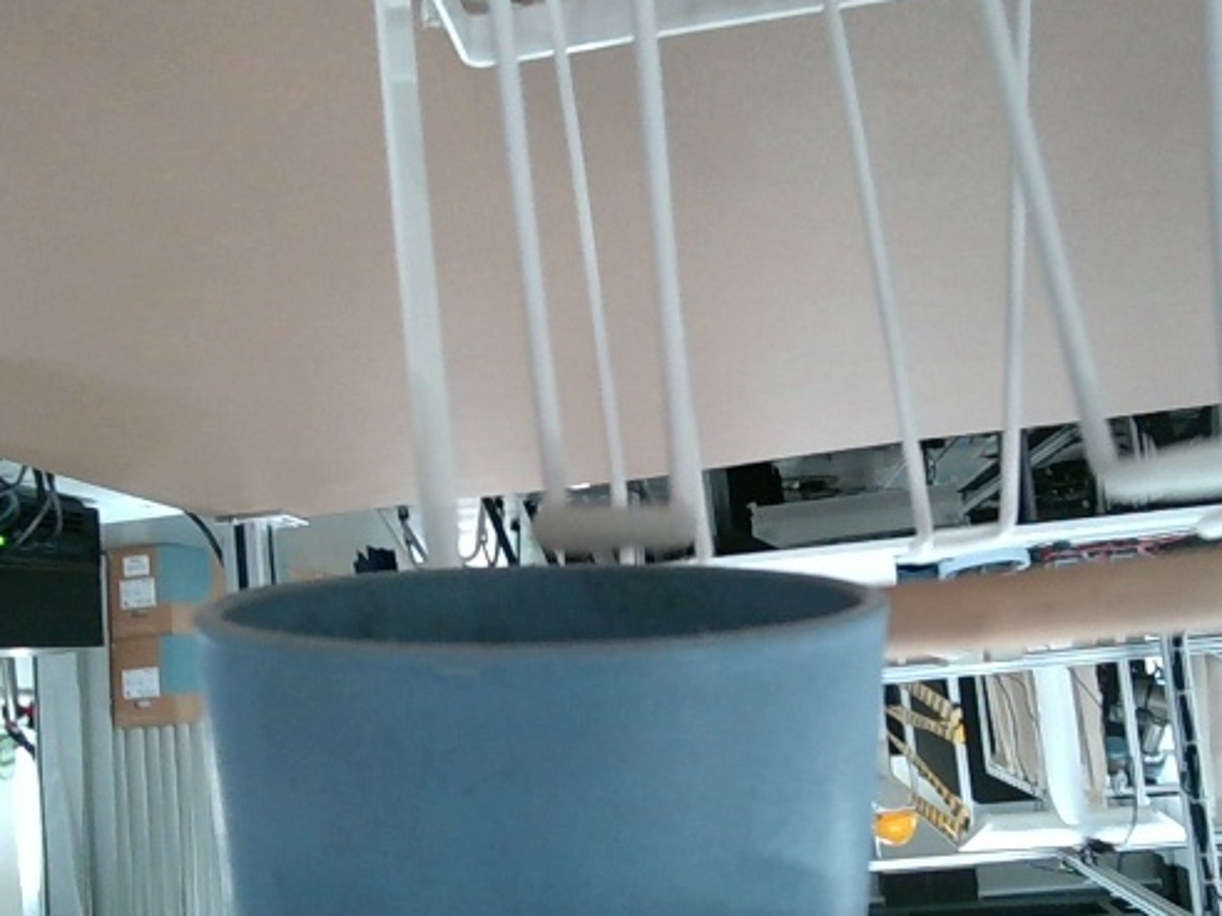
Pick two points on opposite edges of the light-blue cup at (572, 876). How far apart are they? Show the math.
Real size ≈ 6.5 cm
Edges: (235, 876), (864, 876)
Size in pixels = 864 - 235 = 629 px
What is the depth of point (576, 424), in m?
0.665
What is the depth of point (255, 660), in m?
0.086
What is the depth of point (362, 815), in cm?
8.3
